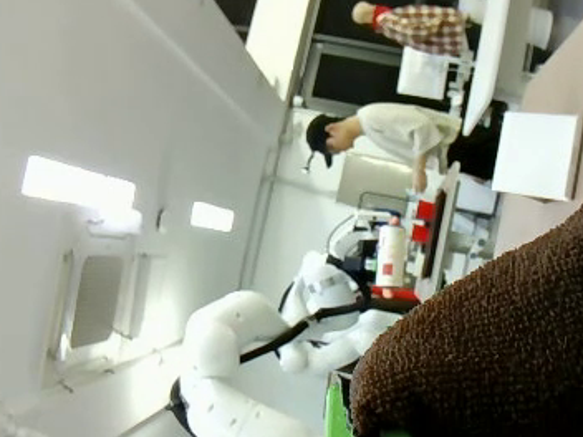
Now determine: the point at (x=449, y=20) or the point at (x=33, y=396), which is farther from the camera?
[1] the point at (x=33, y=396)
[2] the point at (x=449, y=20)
2
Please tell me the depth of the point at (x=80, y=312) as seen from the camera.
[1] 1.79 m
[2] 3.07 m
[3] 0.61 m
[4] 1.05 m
2
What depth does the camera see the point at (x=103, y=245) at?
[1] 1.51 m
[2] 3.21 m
2
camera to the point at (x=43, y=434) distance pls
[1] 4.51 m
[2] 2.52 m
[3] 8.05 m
2
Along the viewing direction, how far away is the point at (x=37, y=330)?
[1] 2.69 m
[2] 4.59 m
1
